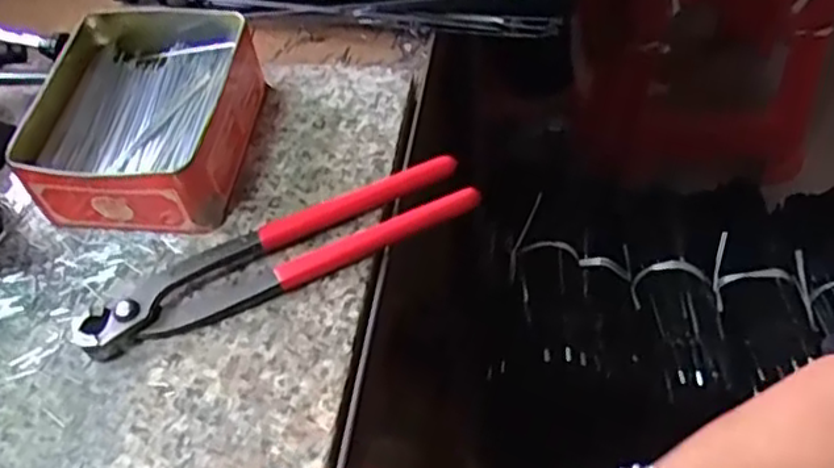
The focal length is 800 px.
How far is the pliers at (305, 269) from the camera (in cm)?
38.7
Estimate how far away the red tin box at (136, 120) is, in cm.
42.1
